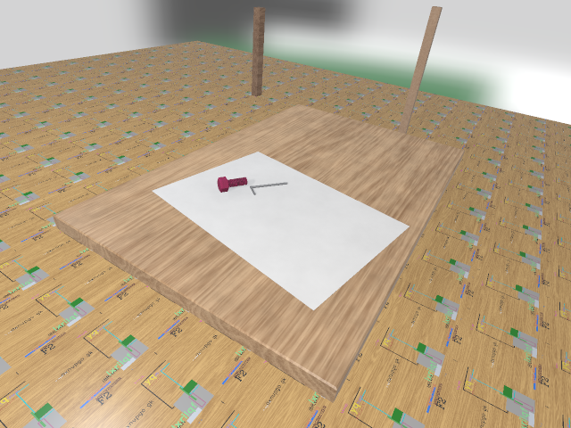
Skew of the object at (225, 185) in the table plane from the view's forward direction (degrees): 61
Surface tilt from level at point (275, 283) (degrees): 1
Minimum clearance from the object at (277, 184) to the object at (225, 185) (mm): 7
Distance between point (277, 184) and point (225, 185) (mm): 108
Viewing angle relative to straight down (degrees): 55
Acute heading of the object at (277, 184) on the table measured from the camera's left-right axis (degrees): 20
